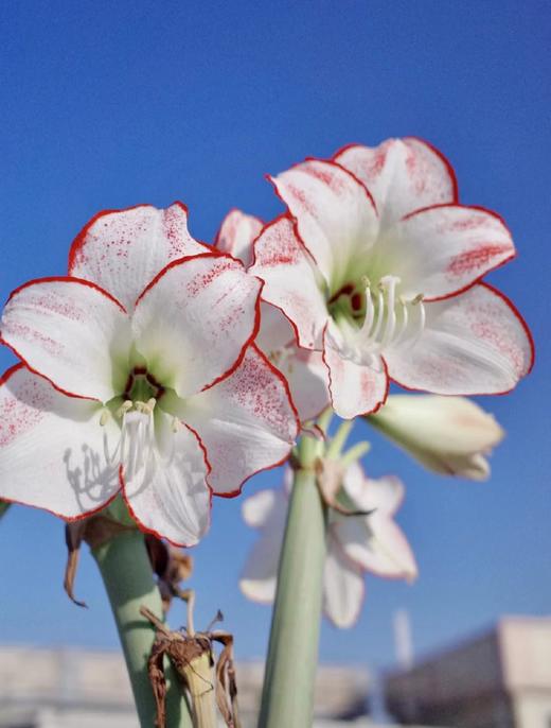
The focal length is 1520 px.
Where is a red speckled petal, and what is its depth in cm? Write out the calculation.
Position in the image: (244, 422)
Endpoints: (221, 495), (263, 356)
Size in pixels = sqrt((263 - 221)^2 + (495 - 356)^2) = 145 px
Physical size ≈ 7.0 cm
Distance = focal length * physical size / size in pixels = 1520 * 7.0 / 145 = 73.4 cm
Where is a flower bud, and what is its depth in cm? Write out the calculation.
Position in the image: (441, 432)
Endpoints: (370, 415), (491, 450)
Size in pixels = sqrt((491 - 370)^2 + (450 - 415)^2) = 126 px
Physical size ≈ 7.4 cm
Distance = focal length * physical size / size in pixels = 1520 * 7.4 / 126 = 89.3 cm
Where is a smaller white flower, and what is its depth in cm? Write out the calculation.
Position in the image: (341, 543)
Endpoints: (248, 558), (403, 533)
Size in pixels = sqrt((403 - 248)^2 + (558 - 533)^2) = 157 px
Physical size ≈ 10.3 cm
Distance = focal length * physical size / size in pixels = 1520 * 10.3 / 157 = 99.7 cm
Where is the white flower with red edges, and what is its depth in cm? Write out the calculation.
Position in the image: (392, 276)
Endpoints: (295, 168), (498, 393)
Size in pixels = sqrt((498 - 295)^2 + (393 - 168)^2) = 303 px
Physical size ≈ 16.4 cm
Distance = focal length * physical size / size in pixels = 1520 * 16.4 / 303 = 82.3 cm
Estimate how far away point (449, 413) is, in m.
0.897
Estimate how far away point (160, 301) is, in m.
0.743
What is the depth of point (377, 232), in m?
0.842
